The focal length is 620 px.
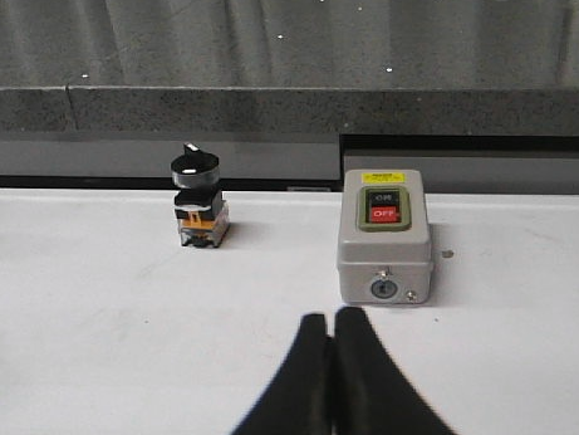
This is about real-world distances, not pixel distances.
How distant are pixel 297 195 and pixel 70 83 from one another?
20.8cm

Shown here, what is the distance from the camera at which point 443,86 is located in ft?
1.546

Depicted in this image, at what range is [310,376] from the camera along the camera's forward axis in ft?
0.289

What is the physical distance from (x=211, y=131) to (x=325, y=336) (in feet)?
1.399

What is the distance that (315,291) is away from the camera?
0.414 metres

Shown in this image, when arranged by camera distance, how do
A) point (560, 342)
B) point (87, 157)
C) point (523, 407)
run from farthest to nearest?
1. point (87, 157)
2. point (560, 342)
3. point (523, 407)

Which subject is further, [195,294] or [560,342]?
[195,294]

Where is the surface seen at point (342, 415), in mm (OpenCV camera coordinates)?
(7, 28, 88)

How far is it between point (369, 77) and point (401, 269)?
0.191 m

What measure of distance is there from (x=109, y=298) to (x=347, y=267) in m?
0.161

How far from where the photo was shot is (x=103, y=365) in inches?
14.52

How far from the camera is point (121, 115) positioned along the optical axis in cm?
51.6

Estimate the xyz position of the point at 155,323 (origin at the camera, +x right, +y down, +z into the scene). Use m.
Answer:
(-0.083, 0.066, 0.397)

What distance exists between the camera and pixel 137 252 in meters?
0.468

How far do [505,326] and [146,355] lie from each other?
214 mm

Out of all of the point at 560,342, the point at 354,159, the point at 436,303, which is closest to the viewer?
the point at 560,342

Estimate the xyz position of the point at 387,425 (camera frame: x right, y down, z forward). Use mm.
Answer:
(12, 25, 76)

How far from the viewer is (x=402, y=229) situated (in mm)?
379

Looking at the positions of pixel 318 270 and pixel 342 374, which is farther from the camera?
pixel 318 270

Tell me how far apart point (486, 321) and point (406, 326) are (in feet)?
0.163

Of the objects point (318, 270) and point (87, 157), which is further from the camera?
point (87, 157)

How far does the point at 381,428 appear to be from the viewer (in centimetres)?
7.5

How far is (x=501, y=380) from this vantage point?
1.100 ft
